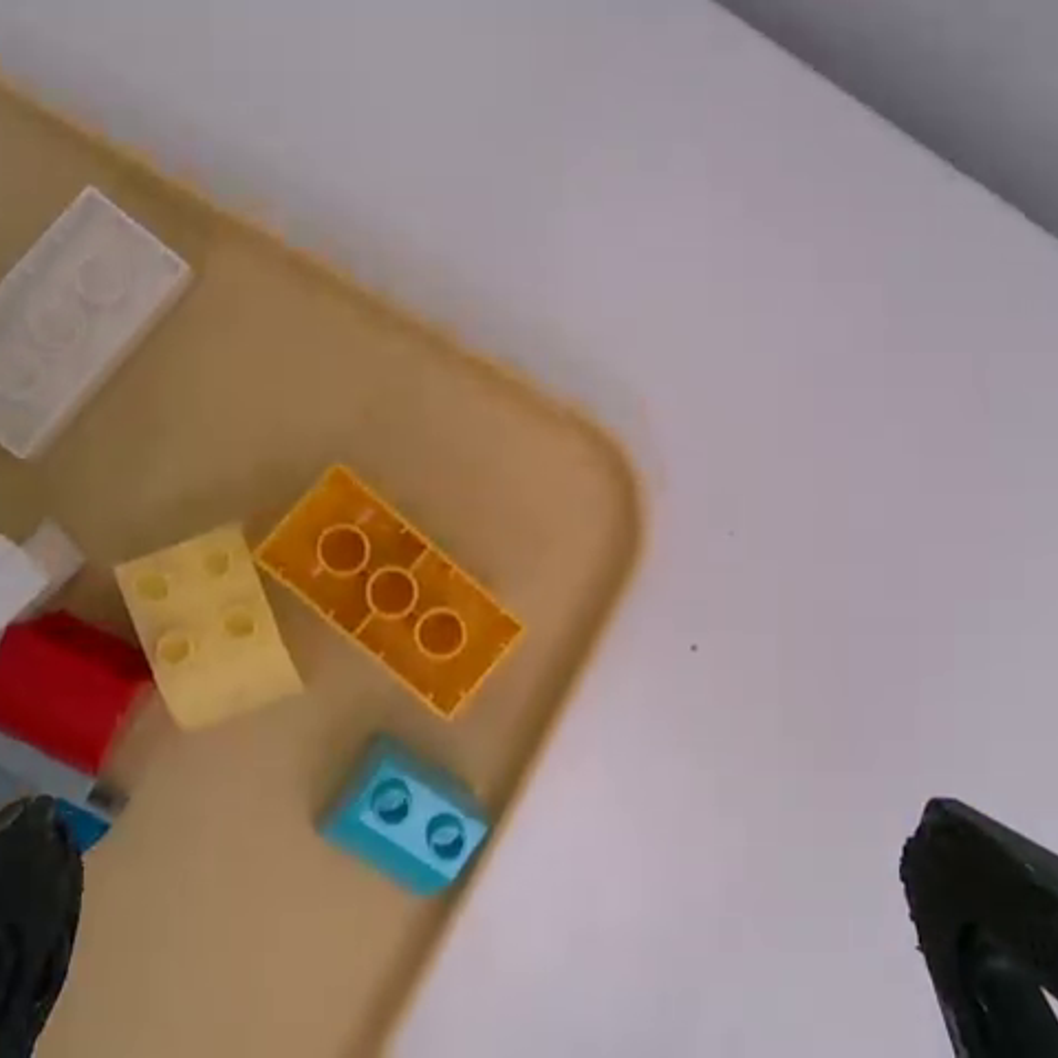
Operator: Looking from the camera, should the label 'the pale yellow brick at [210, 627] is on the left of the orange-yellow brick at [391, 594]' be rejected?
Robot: no
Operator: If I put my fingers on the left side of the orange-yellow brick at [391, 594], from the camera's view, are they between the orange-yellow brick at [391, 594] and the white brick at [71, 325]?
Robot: yes
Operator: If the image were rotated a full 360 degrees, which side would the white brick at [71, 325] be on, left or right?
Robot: left
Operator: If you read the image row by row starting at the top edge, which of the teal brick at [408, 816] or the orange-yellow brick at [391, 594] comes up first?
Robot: the orange-yellow brick
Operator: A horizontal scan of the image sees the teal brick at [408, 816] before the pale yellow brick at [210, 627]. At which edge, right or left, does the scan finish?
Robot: left
